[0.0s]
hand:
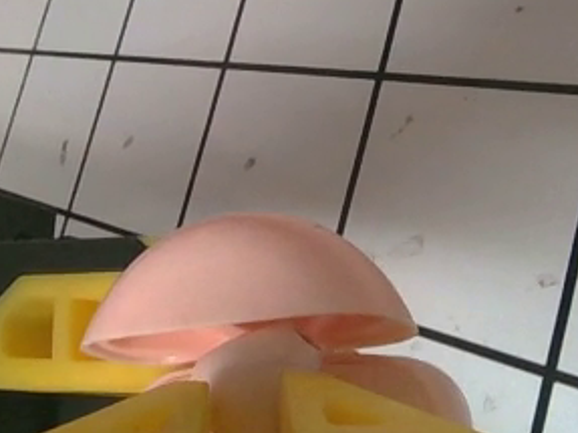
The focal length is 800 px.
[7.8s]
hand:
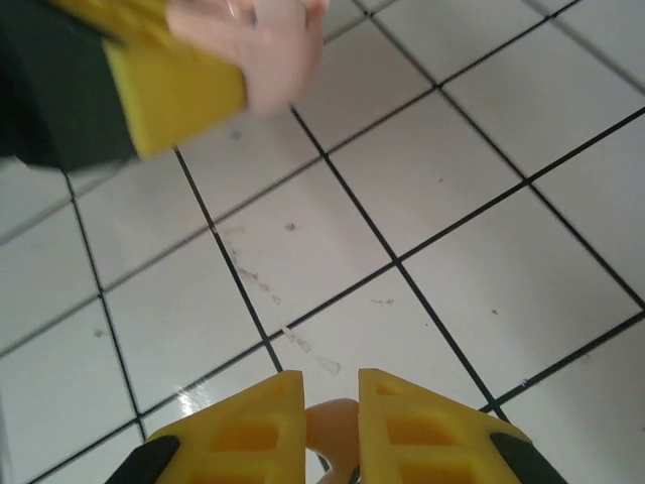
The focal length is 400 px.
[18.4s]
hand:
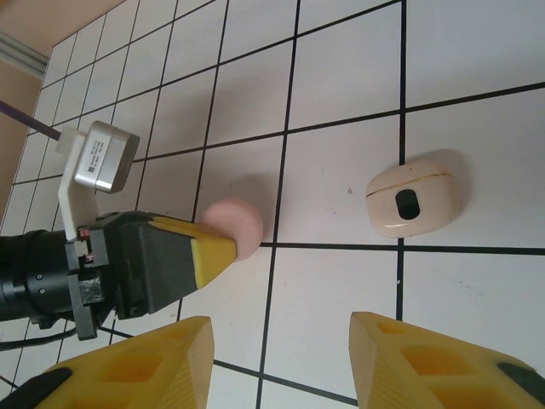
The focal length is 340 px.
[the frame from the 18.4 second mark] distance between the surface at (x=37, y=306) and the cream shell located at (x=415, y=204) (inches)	9.7
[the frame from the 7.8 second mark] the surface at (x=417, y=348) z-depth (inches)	9.4
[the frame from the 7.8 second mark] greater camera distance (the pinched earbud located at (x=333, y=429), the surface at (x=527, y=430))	surface at (x=527, y=430)
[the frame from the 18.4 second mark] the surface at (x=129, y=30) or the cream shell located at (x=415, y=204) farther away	surface at (x=129, y=30)
